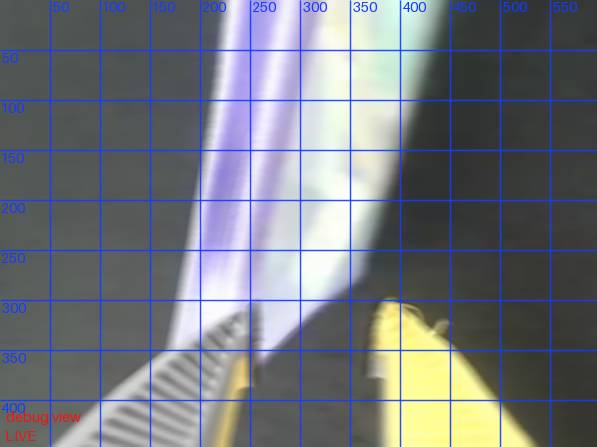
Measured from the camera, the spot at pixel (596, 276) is 0.241 m away.
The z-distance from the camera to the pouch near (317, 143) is 0.236 m.
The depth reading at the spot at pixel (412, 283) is 0.264 m.
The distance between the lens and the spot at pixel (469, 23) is 0.246 m.
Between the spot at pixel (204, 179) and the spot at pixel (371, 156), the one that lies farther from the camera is the spot at pixel (204, 179).
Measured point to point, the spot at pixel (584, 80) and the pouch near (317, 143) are 0.125 m apart.
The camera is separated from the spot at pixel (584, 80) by 0.237 m.
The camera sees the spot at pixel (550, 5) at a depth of 0.237 m.
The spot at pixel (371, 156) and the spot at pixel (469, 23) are 0.081 m apart.
